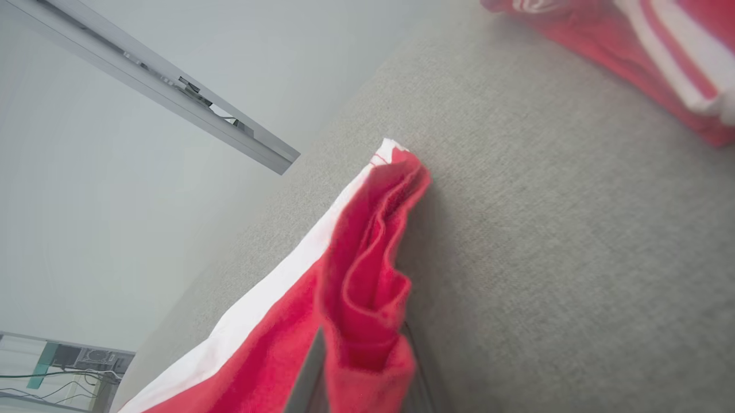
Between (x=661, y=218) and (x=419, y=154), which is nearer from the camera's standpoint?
(x=661, y=218)

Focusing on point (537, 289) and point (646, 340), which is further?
point (537, 289)

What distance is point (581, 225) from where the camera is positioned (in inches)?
3.72

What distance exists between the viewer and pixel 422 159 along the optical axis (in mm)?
165

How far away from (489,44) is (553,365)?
0.562ft

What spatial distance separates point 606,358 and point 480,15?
21.1cm

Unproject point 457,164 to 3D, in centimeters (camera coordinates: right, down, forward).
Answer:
(4.7, -2.1, 14.3)

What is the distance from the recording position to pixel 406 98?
21.0cm

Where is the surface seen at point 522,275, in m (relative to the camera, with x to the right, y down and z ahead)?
(0.057, 0.025, 0.101)

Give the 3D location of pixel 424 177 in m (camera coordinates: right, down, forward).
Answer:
(0.030, -0.014, 0.143)

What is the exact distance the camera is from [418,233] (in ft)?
0.462

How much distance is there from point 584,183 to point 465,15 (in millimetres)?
171

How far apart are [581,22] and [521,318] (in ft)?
0.427

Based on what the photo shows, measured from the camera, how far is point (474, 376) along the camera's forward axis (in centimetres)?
9.7

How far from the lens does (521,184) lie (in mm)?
115

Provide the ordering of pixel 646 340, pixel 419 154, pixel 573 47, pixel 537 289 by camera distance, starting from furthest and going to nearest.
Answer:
pixel 419 154, pixel 573 47, pixel 537 289, pixel 646 340

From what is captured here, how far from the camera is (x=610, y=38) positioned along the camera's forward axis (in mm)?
107

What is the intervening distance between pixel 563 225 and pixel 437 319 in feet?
0.194

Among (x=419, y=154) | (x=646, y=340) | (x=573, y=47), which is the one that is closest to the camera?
(x=646, y=340)

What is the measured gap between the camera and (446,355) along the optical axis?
0.349ft

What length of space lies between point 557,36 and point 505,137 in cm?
5.9

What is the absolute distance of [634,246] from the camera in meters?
0.083

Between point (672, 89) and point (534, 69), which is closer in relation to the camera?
point (672, 89)
